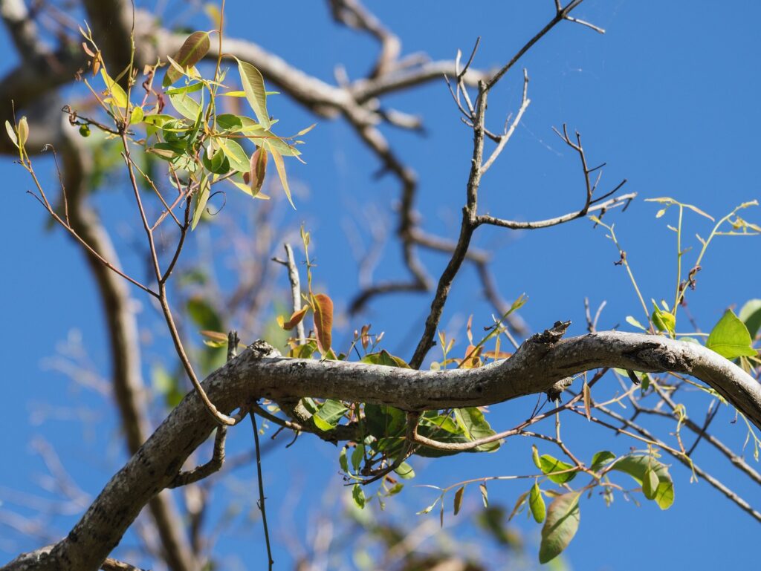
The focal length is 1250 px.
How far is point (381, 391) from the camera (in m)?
1.06
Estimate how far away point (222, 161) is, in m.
1.09
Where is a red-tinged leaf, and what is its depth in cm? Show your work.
Position in the image: (322, 321)
Opposite edges: (321, 293), (324, 353)
Span in the image = √((324 − 321)² + (353 − 293)²) = 60 px
Physical span ≈ 5.6 cm
Distance = focal length × physical span / span in the image = 1250 × 5.6 / 60 = 116.7 cm
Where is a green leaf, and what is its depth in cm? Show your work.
Position in the image: (559, 526)
Opposite edges: (545, 563), (573, 492)
Span in the image = √((573 − 545)² + (563 − 492)²) = 76 px
Physical span ≈ 7.1 cm
Distance = focal length × physical span / span in the image = 1250 × 7.1 / 76 = 116.8 cm
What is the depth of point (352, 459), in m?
1.17
